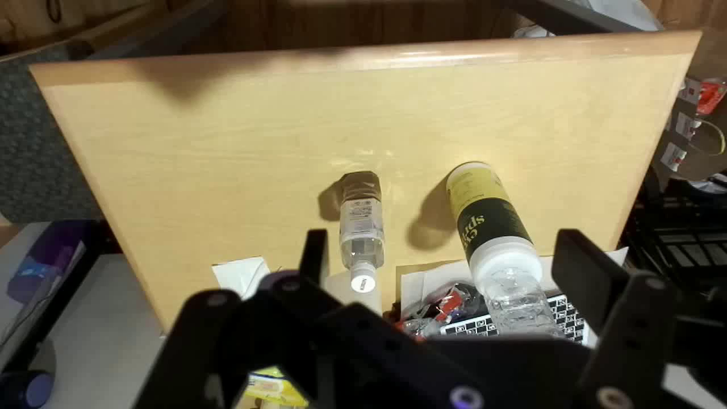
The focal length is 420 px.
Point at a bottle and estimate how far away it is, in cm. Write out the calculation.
Location: (362, 220)
Opposite edges: (339, 232), (383, 232)
Apparent size = 383 - 339 = 44 px
Actual size ≈ 5.6 cm
Distance = focal length * actual size / apparent size = 420 * 5.6 / 44 = 53.5 cm
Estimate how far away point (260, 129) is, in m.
0.611
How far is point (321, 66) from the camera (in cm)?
56.2
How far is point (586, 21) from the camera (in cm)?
76.5
